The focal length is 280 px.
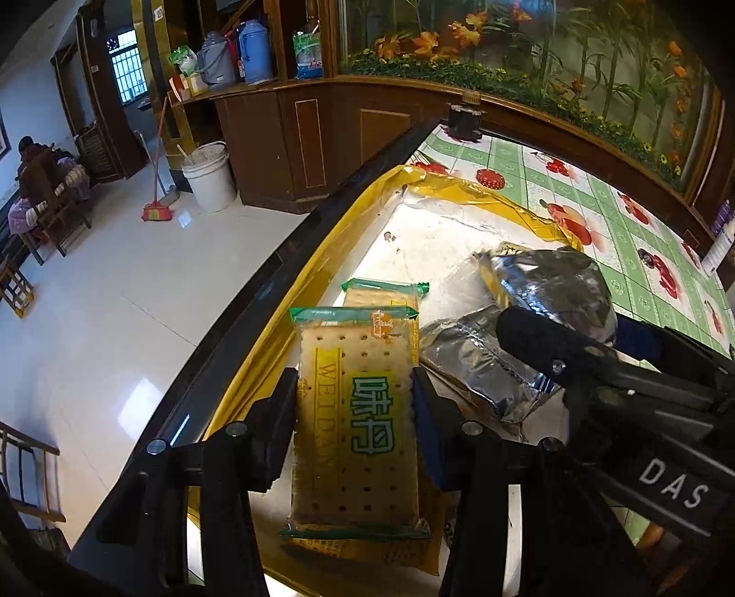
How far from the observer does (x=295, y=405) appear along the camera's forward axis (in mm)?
101

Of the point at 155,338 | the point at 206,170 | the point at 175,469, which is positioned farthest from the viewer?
the point at 206,170

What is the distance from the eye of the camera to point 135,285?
50.05 inches

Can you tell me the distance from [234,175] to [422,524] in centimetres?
188.7

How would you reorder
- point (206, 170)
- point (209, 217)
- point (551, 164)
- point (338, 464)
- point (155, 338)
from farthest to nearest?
point (209, 217) > point (206, 170) > point (155, 338) > point (551, 164) > point (338, 464)

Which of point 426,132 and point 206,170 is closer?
point 426,132

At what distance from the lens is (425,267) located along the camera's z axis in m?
0.218

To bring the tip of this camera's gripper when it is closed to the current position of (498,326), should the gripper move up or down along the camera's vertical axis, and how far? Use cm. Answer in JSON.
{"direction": "up", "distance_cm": 2.5}

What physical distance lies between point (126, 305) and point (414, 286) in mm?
1630

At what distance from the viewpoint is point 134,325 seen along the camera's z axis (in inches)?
43.64

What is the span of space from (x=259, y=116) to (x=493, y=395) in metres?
1.421

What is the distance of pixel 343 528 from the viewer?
0.074 m

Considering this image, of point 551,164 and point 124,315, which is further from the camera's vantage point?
point 124,315

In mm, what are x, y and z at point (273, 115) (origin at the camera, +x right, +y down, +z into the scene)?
(-367, -850, 1061)

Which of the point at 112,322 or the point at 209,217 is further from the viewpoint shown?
the point at 209,217

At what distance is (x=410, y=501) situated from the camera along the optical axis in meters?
0.082

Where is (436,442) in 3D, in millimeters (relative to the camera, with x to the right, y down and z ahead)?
(24, 41, 73)

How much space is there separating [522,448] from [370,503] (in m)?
0.055

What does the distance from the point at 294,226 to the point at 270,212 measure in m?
0.229

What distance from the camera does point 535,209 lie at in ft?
0.929

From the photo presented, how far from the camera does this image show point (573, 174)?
361 mm

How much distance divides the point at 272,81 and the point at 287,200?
67.1 cm

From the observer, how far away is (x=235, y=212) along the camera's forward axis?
158.0 centimetres

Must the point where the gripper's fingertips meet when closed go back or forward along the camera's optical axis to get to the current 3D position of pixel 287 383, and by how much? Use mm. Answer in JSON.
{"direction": "back", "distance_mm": 28}

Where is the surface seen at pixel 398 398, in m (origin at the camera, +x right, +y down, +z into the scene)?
(0.018, 0.038, 0.105)

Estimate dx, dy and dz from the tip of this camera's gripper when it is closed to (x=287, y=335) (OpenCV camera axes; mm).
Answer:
(-36, -16, 22)

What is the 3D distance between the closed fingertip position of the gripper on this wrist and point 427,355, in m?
0.057
